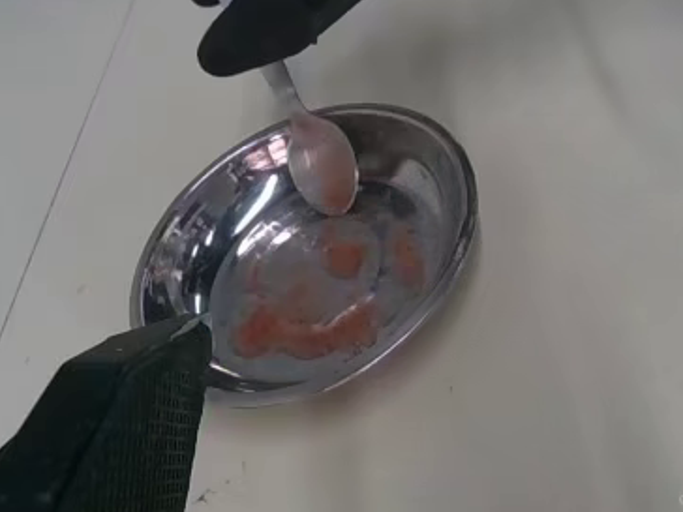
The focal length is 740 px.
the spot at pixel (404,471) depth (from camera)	0.231 meters
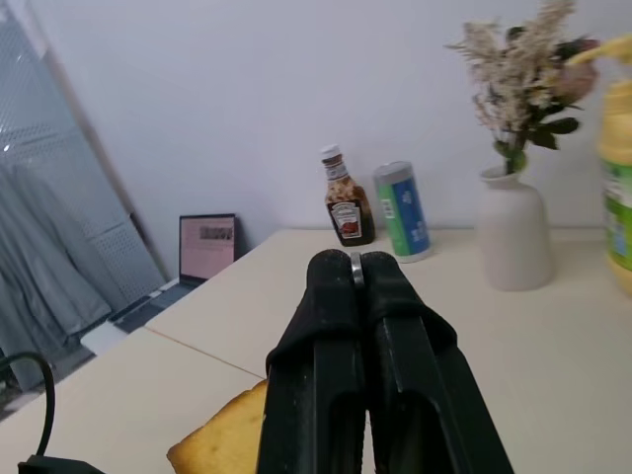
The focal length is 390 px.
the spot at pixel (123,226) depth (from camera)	1.544 meters
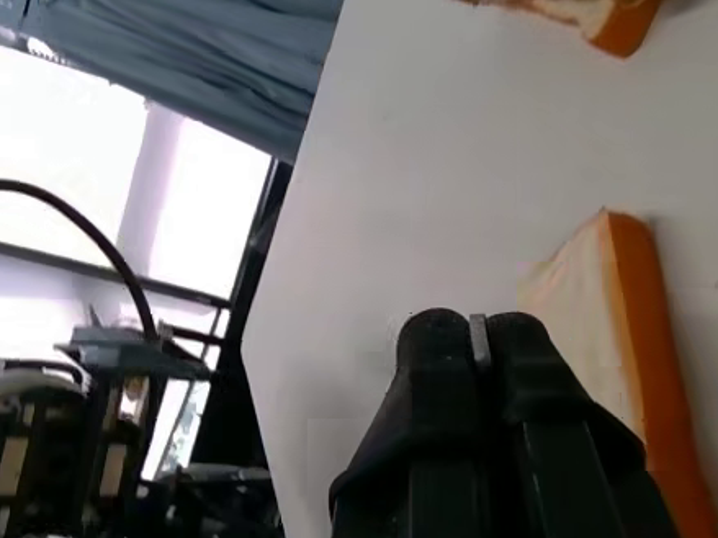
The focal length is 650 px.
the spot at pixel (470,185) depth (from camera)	0.237 meters
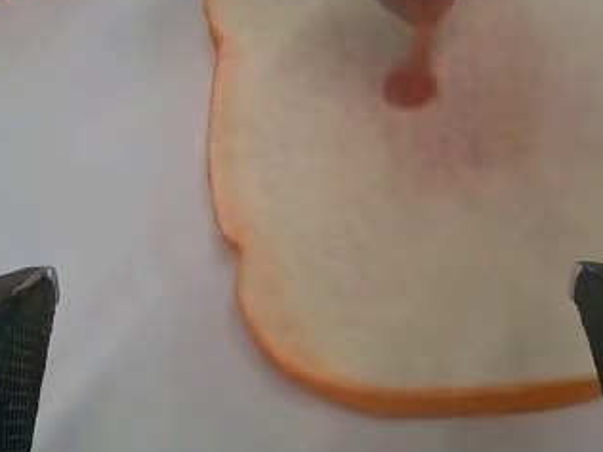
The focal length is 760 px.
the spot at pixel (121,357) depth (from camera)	0.152 meters
